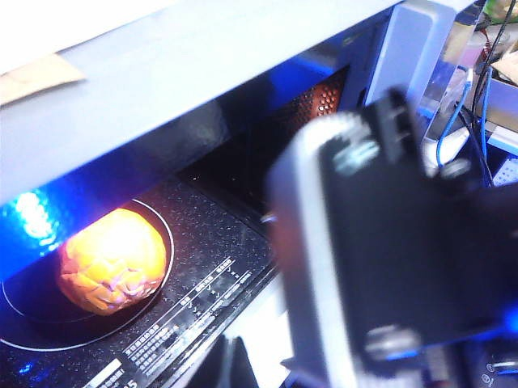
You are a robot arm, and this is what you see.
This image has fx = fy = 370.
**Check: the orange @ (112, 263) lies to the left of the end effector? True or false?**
True.

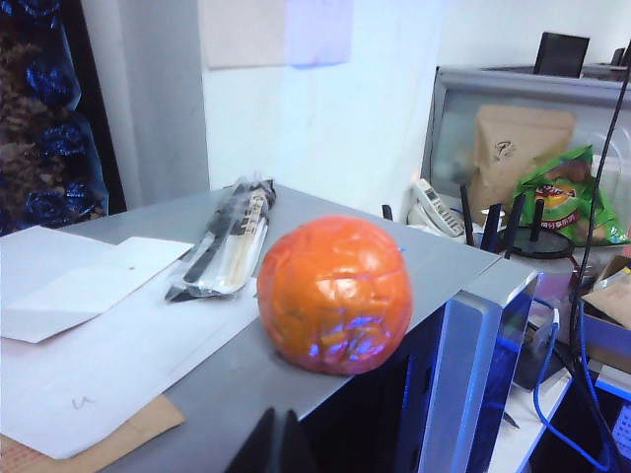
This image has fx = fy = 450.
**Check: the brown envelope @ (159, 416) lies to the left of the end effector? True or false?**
True.

